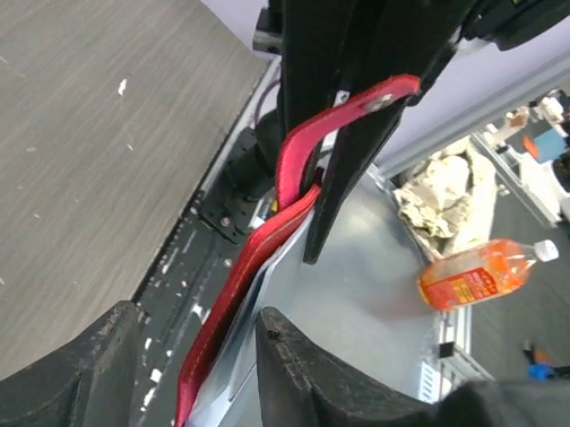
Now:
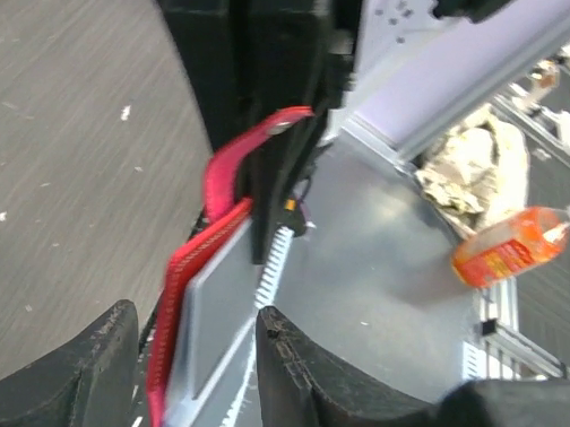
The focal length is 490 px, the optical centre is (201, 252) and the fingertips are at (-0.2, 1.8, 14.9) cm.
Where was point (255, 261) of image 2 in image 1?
[305, 259]
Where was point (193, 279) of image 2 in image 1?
[266, 262]
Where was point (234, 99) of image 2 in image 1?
[332, 69]
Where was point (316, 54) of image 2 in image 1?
[453, 27]
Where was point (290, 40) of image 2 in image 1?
[430, 6]
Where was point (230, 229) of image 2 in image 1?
[302, 216]
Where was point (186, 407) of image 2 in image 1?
[212, 406]
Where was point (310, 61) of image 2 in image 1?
[444, 34]
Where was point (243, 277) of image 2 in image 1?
[291, 273]
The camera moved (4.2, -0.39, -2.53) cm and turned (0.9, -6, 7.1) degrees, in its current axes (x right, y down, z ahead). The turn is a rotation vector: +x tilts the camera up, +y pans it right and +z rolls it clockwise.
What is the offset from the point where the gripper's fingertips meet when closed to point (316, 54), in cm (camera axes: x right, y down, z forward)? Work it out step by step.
Same point in image 1: (453, 27)
Lens distortion: small
Without the rotation = (453, 27) rotated by (-0.9, 6, -7.1) degrees = (488, -11)
Parallax in x = 488 - 316 = 172 px
Pixels from centre = 488 - 201 = 287 px
Depth = (focal length · move right - pixels from centre · move ahead) / parallax = (490 · 4.2 - 287 · (-2.53)) / 172 = (2058 - (-726.11)) / 172 = 2784.11 / 172 = 16.2 cm
Right of the camera = (x - centre x) · depth / focal length = (316 - 201) · 16.2 / 490 = 3.8 cm
Down from the camera = (y - centre y) · depth / focal length = (54 - 252) · 16.2 / 490 = -6.5 cm
From the fingertips = (right, down, depth) - fingertips = (3.8, -6.5, 16.2) - (-0.2, 1.8, 14.9) = (4.0, -8.3, 1.3) cm
Between the fingers? no
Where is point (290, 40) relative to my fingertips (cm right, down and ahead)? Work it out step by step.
Same point in image 1: (430, 6)
Lens distortion: small
Without the rotation = (430, 6) rotated by (-0.9, 6, -7.1) degrees = (459, -28)
Parallax in x = 459 - 290 = 169 px
Pixels from centre = 459 - 201 = 258 px
Depth = (focal length · move right - pixels from centre · move ahead) / parallax = (490 · 4.2 - 258 · (-2.53)) / 169 = (2058 - (-652.74)) / 169 = 2710.74 / 169 = 16.0 cm
Right of the camera = (x - centre x) · depth / focal length = (290 - 201) · 16.0 / 490 = 2.9 cm
Down from the camera = (y - centre y) · depth / focal length = (40 - 252) · 16.0 / 490 = -6.9 cm
From the fingertips = (right, down, depth) - fingertips = (2.9, -6.9, 16.0) - (-0.2, 1.8, 14.9) = (3.1, -8.7, 1.1) cm
Between the fingers? no
